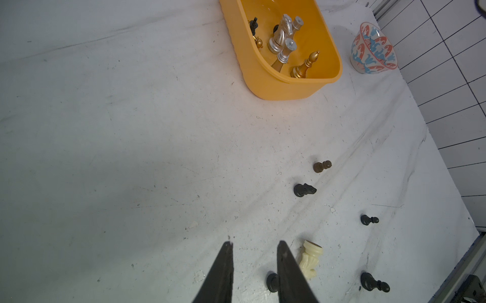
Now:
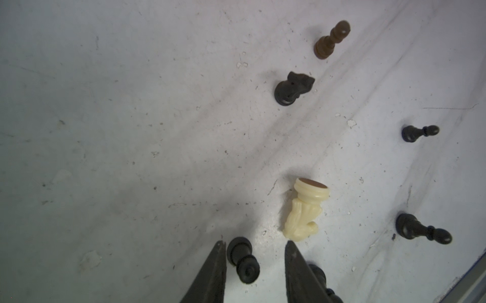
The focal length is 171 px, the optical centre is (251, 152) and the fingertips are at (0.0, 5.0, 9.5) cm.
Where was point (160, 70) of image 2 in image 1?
[242, 173]
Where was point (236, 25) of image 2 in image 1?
[277, 153]
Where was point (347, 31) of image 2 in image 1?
[330, 165]
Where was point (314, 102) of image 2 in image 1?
[313, 196]
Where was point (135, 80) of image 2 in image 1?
[231, 178]
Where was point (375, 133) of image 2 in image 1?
[345, 217]
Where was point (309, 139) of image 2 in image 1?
[310, 217]
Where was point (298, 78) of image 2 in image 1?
[308, 187]
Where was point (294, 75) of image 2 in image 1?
[306, 185]
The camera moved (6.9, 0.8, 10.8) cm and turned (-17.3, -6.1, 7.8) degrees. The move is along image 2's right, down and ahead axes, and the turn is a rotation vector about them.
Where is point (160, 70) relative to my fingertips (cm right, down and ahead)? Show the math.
Same point in image 1: (242, 173)
Lens distortion: small
Corrected for the turn = (242, 173) rotated by (17.3, 6.1, -7.8) degrees = (260, 121)
Disparity in x = 260 - 160 = 100 px
Pixels from centre = 260 - 251 = 9 px
Depth = (focal length * move right - pixels from centre * move ahead) / disparity = (171 * 6.9 - 9 * 10.8) / 100 = (1179.9 - 97.2) / 100 = 1082.7 / 100 = 10.8 cm
Right of the camera ~ -5.7 cm
Down from the camera ~ -4.9 cm
From the fingertips = (right, down, depth) - fingertips = (-5.7, -4.9, 10.8) - (0.0, 5.0, 9.5) = (-5.7, -9.9, 1.3) cm
Would the fingertips close on that exact spot? no
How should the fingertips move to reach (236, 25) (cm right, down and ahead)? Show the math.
Same point in image 1: (277, 153)
Lens distortion: small, but non-square pixels can throw off triangulation
Depth by eye ~ 12.3 cm
Right of the camera ~ -1.1 cm
Down from the camera ~ -8.6 cm
From the fingertips = (right, down, depth) - fingertips = (-1.1, -8.6, 12.3) - (0.0, 5.0, 9.5) = (-1.1, -13.6, 2.8) cm
Would the fingertips close on that exact spot? no
